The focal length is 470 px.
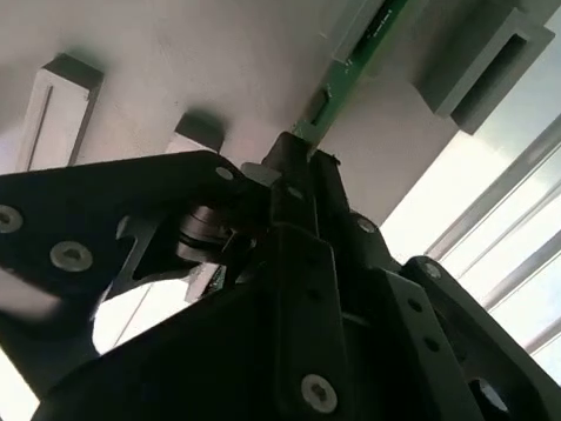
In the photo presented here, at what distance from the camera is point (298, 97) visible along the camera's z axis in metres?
0.160

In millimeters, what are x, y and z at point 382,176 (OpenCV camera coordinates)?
(39, -13, 178)

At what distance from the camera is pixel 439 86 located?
145 millimetres

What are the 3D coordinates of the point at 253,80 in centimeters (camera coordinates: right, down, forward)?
(-0.9, -4.4, 15.7)

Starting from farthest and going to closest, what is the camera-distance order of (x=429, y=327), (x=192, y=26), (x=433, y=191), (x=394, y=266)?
(x=433, y=191) > (x=192, y=26) > (x=394, y=266) > (x=429, y=327)

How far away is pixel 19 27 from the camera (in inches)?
5.87

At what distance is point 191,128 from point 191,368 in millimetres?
109

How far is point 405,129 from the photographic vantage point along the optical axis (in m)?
0.167

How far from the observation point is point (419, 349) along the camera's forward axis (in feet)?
0.271

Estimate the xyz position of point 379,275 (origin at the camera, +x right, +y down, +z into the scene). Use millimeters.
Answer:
(22, 14, 105)

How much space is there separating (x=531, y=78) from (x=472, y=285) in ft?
0.318

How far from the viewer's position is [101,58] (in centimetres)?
15.4

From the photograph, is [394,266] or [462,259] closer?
[394,266]

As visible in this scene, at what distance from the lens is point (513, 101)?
166mm

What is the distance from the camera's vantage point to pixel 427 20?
5.72 inches

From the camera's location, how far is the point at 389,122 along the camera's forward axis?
16.5 cm

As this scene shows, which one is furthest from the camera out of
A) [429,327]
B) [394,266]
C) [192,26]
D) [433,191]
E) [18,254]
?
[433,191]

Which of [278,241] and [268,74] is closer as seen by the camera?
[278,241]

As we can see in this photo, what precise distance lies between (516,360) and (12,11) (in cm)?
17.5

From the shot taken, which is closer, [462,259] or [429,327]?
[429,327]

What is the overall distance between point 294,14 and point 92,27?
0.218 feet

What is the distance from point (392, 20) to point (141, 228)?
8.6cm

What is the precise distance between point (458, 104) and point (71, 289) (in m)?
0.119
